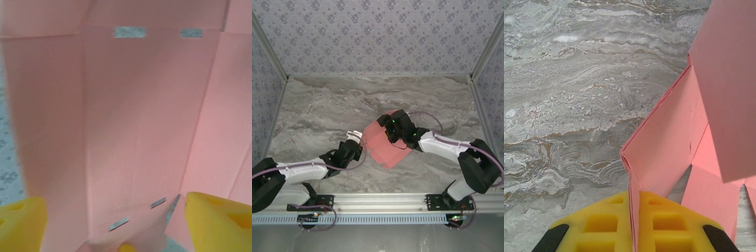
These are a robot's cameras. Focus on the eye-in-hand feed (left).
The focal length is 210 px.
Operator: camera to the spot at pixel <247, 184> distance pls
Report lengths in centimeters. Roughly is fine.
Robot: Approximately 16 cm.
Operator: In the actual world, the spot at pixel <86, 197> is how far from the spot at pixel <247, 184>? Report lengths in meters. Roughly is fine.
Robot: Approximately 0.12 m.
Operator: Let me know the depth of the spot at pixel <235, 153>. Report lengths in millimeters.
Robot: Approximately 161 mm.
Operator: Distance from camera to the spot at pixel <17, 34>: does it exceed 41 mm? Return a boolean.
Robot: True
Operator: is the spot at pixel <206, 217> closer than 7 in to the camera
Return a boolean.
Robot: True
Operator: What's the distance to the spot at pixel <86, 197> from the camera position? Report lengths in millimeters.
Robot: Approximately 131 mm.
